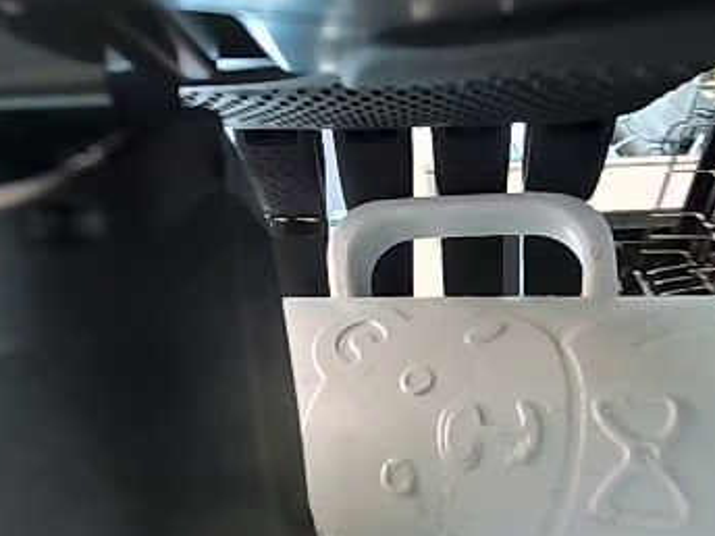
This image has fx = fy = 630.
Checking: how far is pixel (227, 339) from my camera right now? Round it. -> 5cm
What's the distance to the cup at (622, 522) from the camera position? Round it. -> 6cm
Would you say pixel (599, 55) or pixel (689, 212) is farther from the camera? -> pixel (689, 212)
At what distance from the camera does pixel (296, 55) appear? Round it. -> 6cm
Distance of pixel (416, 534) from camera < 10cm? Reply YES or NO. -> YES
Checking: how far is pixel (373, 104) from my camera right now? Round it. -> 8cm
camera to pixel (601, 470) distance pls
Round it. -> 7cm
